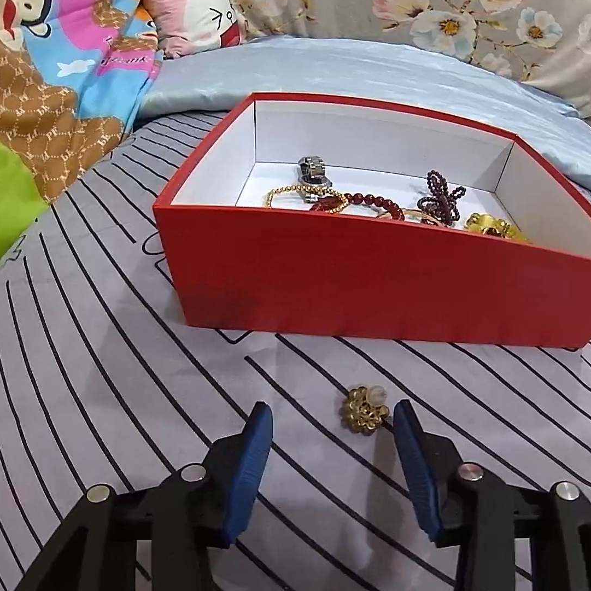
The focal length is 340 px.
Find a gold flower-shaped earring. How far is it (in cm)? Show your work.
Pixel: (363, 410)
Edge pixels: (364, 386), (366, 434)
Span in the image = √((366 - 364)² + (434 - 386)²) = 48 px
True span ≈ 1.9 cm
Depth = focal length · true span / span in the image = 340 · 1.9 / 48 = 13.5 cm
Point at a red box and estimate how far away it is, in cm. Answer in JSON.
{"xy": [287, 267], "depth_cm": 12.0}
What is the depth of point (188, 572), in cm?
4.5
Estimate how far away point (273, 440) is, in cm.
12.1
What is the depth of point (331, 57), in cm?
60.8
